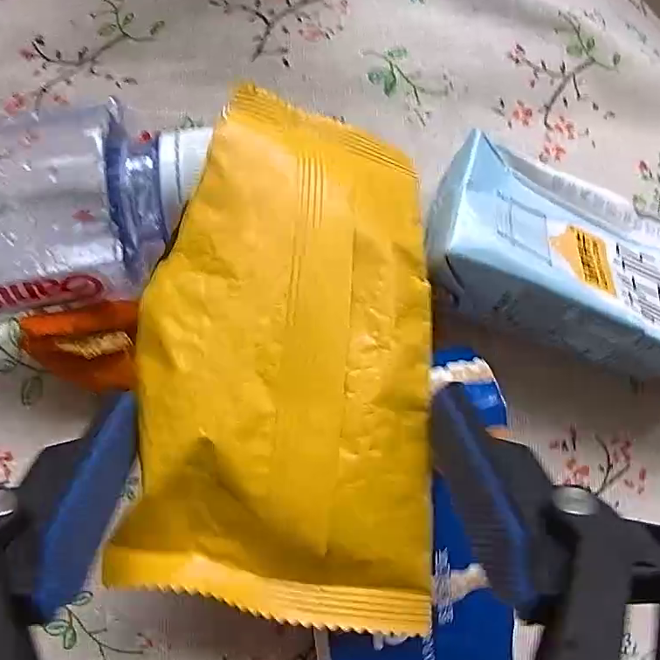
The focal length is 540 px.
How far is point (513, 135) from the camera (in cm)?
19.0
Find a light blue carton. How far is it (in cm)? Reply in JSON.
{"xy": [537, 252], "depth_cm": 13.5}
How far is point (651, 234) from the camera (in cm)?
15.0
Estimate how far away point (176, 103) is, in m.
0.18
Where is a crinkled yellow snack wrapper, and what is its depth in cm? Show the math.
Pixel: (285, 335)
Edge pixels: (137, 334), (427, 378)
Size in the image = √((427 - 137)² + (378 - 334)²) = 293 px
True size ≈ 6.5 cm
Depth = focal length · true size / size in the image = 540 · 6.5 / 293 = 12.0 cm
